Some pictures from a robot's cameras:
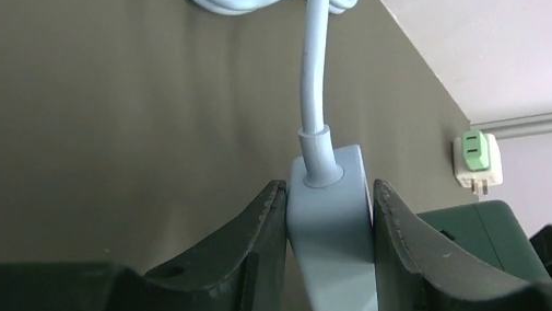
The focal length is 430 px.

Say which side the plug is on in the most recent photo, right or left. right
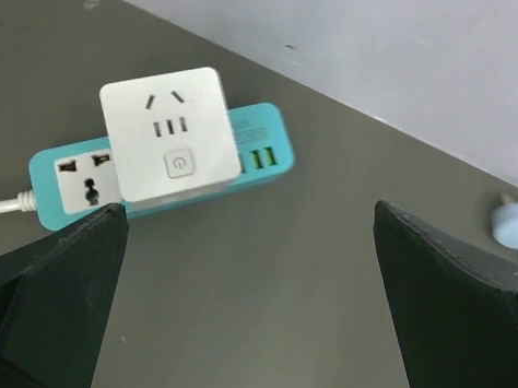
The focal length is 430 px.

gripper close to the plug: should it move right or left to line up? left
